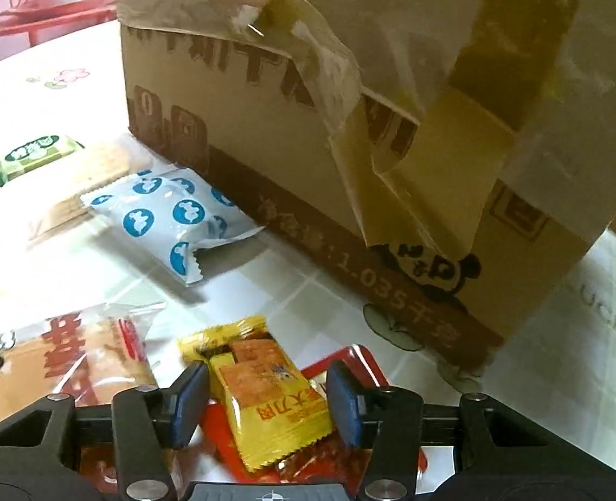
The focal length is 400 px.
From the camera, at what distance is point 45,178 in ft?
0.73

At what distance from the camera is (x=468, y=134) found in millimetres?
120

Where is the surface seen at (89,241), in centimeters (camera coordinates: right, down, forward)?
(-13.0, -0.7, 21.8)

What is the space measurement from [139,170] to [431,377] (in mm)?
211

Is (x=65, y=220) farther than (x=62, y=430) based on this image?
Yes

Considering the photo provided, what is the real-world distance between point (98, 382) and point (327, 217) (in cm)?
13.2

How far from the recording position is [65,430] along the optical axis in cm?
6.6

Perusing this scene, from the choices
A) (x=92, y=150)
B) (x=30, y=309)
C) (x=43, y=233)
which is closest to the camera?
(x=30, y=309)

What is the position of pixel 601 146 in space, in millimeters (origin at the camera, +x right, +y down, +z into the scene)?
(96, -35, 103)

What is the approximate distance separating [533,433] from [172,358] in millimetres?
157

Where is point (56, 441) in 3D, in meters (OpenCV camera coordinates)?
(-0.048, 0.036, 0.060)

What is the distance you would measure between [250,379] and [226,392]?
10 mm

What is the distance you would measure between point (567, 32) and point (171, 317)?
0.21 m

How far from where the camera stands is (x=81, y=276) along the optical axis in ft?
0.66

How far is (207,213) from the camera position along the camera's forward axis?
0.21 metres

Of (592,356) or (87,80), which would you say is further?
(87,80)

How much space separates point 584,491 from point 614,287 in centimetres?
31.5

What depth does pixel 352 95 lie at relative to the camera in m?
0.09

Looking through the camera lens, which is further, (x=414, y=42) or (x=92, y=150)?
(x=92, y=150)

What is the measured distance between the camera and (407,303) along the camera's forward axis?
0.20 m

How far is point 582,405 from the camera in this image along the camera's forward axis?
193 mm

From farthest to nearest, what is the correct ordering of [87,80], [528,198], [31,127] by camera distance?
[87,80]
[31,127]
[528,198]

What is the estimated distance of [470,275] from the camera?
0.544 feet
